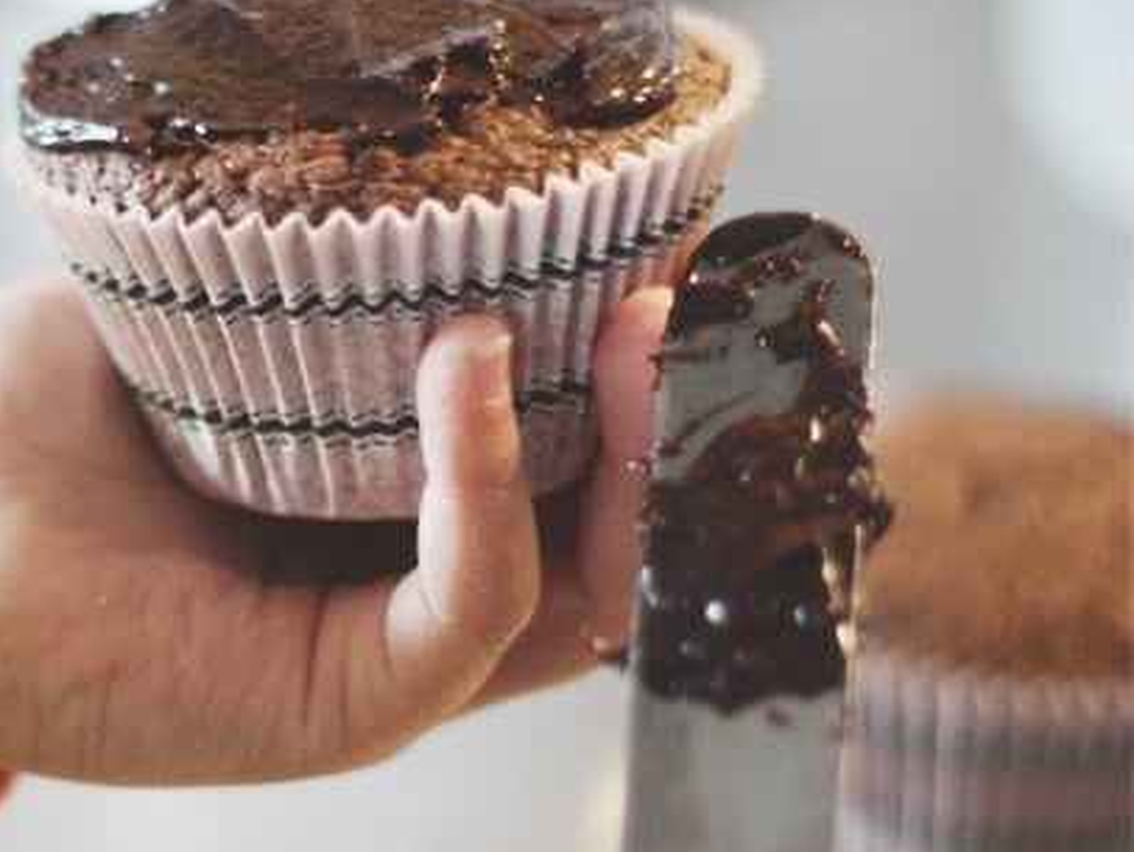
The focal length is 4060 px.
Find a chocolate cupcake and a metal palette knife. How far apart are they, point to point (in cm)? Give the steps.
Chocolate cupcake: at (370, 194), depth ≈ 38.1 cm
Metal palette knife: at (747, 579), depth ≈ 32.5 cm
Gap in the image plane ≈ 4.5 cm
Depth gap = 38.1 - 32.5 = 5.6 cm
Straight-line distance = √(gap in the image plane² + depth gap²) = √(4.5² + 5.6²) = 7.2 cm
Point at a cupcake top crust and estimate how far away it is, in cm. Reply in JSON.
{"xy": [364, 82], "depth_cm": 38.5}
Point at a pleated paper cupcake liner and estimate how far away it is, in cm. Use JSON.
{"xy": [367, 311], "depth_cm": 39.0}
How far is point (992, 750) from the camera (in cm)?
47.6
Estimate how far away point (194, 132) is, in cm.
38.8
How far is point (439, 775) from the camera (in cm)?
47.1
